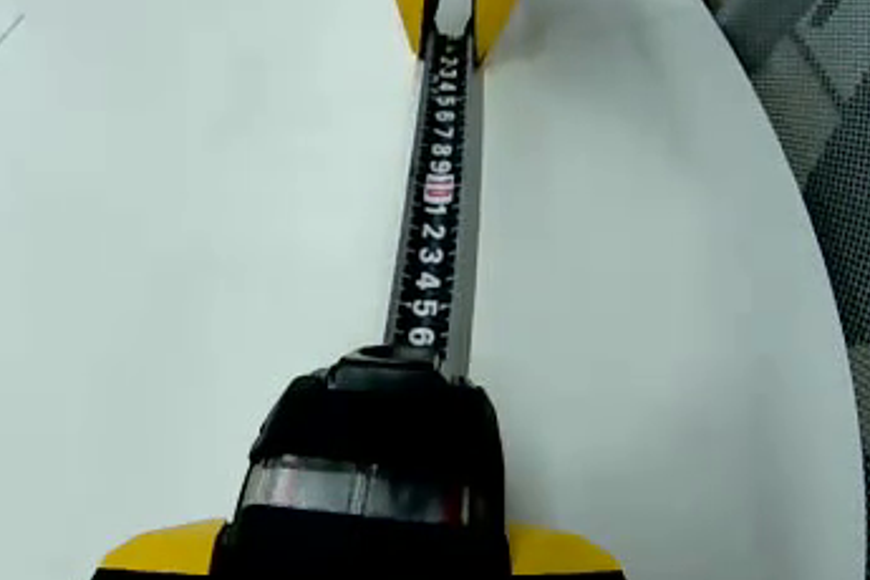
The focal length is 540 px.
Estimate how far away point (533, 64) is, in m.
0.254
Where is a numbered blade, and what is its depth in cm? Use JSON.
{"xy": [429, 311], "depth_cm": 18.2}
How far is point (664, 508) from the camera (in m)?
0.142
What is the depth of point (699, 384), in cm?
16.1
